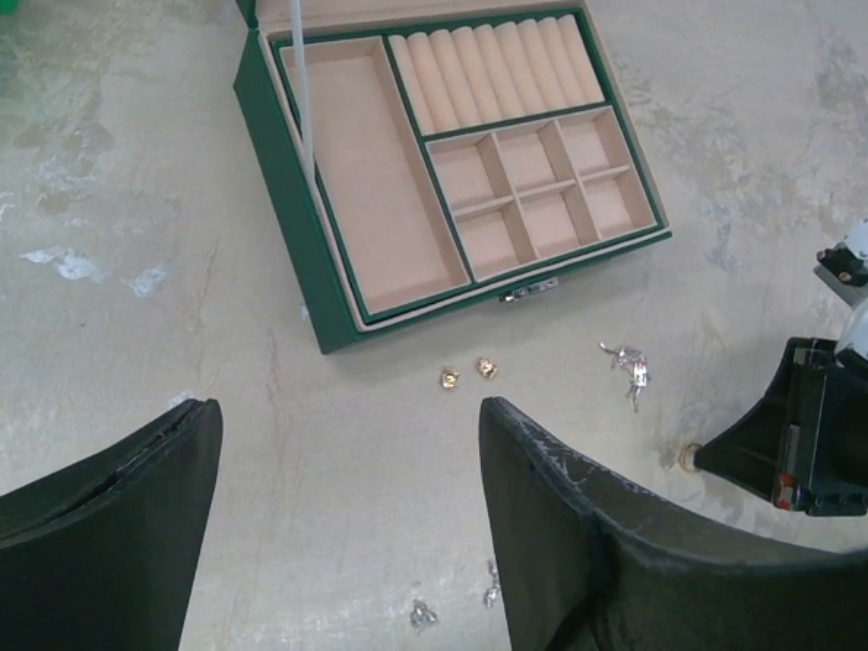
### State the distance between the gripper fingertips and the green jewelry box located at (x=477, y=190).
Approximately 25.1cm.

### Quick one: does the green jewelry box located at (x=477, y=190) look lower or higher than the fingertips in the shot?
Higher.

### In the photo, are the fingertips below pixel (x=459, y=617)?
No.

